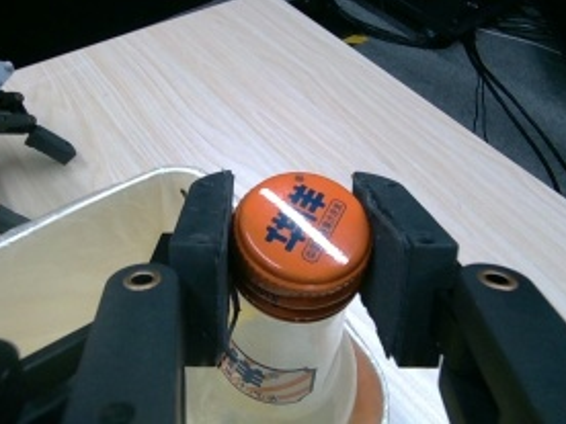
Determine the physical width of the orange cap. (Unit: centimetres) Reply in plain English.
2.5cm
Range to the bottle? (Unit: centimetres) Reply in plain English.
The depth is 9.7cm.
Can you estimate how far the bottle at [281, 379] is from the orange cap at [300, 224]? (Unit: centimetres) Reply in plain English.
About 3.7cm, straight-line.
